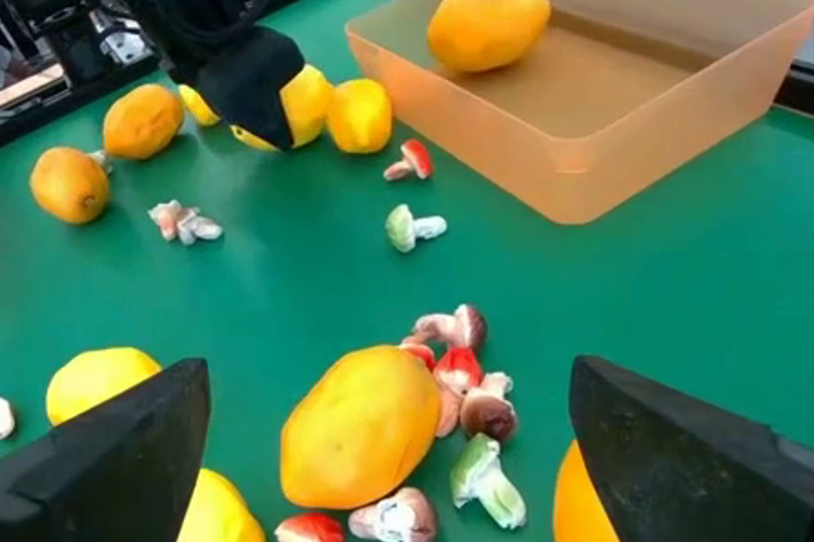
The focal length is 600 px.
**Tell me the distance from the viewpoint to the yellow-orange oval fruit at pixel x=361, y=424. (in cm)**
23.6 cm

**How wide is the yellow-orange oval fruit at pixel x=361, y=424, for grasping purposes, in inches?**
2.0 in

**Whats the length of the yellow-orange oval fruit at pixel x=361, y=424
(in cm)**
7.8 cm

